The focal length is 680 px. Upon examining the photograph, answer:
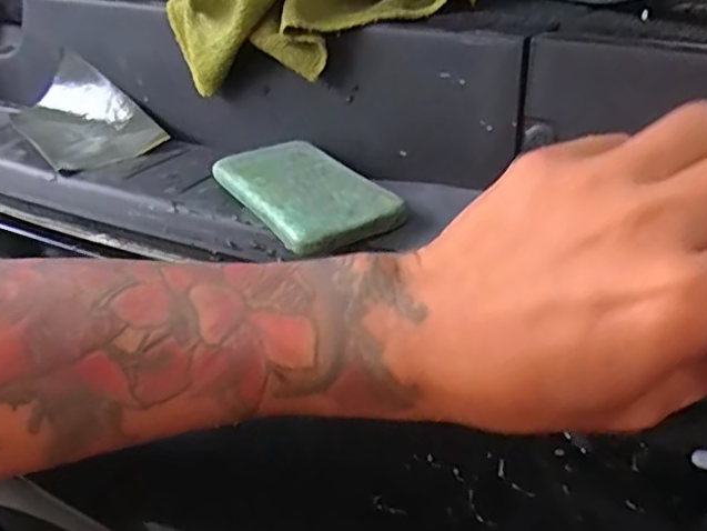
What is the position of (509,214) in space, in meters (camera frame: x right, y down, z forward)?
(0.050, -0.016, 0.219)

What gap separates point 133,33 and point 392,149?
0.625 ft

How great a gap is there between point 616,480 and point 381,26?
24.1 centimetres

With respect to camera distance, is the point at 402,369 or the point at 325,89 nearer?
the point at 402,369

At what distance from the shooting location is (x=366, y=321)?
218 mm

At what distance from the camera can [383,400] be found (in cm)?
22.0

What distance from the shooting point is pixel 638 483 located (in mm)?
251

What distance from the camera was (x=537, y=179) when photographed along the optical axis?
221 mm

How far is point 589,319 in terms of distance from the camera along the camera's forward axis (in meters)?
0.190

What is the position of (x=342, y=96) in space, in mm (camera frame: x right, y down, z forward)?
(-6, -93, 371)

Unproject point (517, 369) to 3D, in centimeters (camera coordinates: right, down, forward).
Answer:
(4.8, 3.0, 20.0)

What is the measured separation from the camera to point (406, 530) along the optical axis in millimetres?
242

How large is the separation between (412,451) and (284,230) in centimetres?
10.9

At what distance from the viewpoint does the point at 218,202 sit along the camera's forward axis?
0.353m

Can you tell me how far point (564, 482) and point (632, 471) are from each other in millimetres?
26

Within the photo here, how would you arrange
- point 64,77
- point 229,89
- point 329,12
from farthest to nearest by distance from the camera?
point 64,77, point 229,89, point 329,12

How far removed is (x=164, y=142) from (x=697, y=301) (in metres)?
0.326

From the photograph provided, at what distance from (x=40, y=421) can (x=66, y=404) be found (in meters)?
0.011

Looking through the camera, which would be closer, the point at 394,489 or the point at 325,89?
the point at 394,489

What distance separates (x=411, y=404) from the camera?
220mm

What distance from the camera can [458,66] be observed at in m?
0.339

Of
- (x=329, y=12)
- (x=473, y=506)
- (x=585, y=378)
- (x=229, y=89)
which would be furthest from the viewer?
(x=229, y=89)

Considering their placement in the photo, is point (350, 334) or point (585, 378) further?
point (350, 334)
